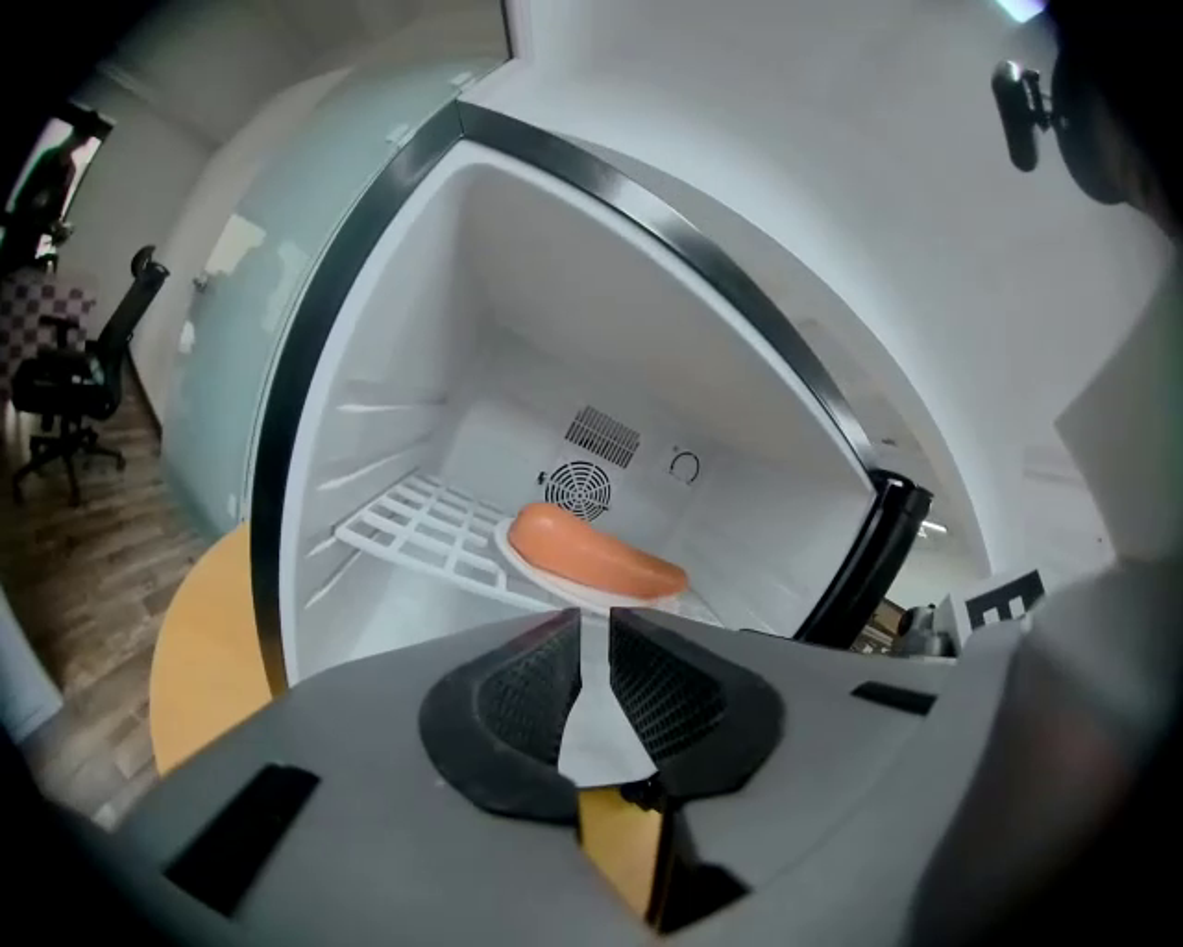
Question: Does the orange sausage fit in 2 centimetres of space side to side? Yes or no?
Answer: no

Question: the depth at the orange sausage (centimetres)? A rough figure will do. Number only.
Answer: 19

